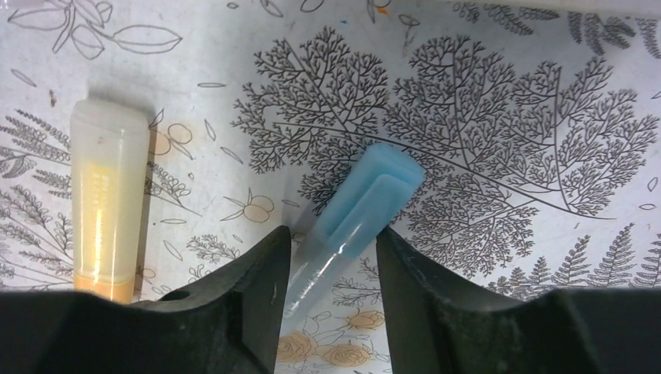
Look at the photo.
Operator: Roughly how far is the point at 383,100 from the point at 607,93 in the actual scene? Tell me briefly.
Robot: approx 7.7 cm
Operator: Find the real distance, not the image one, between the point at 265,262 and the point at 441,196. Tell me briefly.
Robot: Just about 7.8 cm.
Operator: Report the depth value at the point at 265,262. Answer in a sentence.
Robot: It's about 10.1 cm away.
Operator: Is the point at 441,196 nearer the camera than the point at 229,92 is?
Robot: no
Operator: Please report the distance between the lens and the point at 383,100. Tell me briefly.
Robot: Looks like 11.6 cm.
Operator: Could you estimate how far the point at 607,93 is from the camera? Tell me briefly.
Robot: Estimated at 11.4 cm.
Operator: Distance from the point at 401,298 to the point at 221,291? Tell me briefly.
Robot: 4.8 cm or so.
